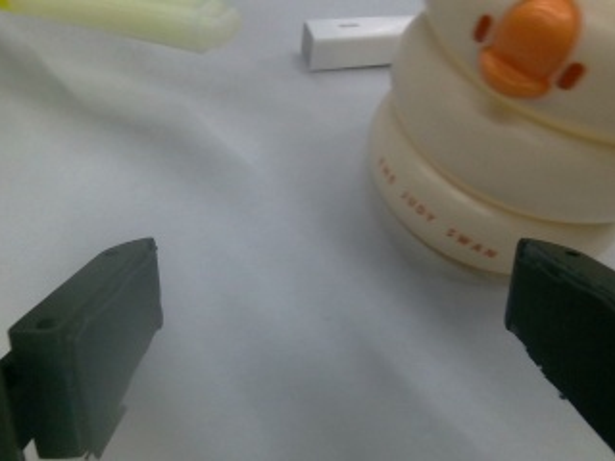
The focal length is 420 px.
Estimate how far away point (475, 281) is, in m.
0.15
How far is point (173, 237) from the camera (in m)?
0.15
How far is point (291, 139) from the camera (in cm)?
18.8
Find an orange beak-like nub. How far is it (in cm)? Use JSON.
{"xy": [523, 58], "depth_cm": 9.2}
